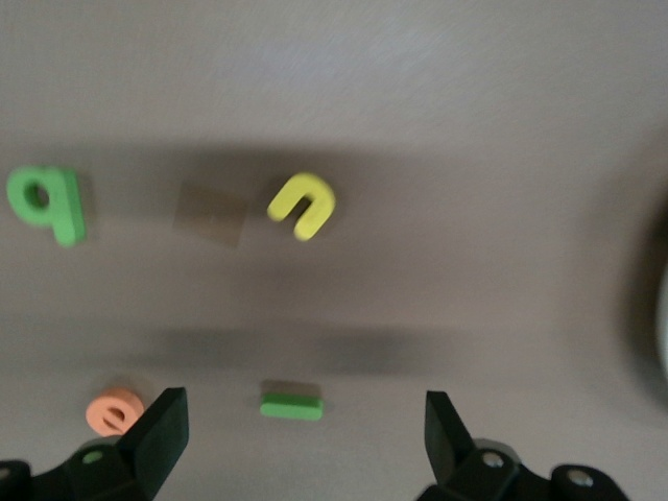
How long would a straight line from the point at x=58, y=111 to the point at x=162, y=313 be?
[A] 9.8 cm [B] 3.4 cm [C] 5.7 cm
[A] 9.8 cm
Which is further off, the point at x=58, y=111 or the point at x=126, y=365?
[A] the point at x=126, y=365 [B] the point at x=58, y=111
[A] the point at x=126, y=365
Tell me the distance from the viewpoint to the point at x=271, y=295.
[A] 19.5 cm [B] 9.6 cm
[A] 19.5 cm
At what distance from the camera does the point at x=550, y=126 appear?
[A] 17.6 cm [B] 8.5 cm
[A] 17.6 cm
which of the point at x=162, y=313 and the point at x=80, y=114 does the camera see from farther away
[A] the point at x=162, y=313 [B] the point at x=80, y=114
[A] the point at x=162, y=313
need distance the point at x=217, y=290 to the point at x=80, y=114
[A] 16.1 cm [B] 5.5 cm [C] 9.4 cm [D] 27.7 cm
[C] 9.4 cm
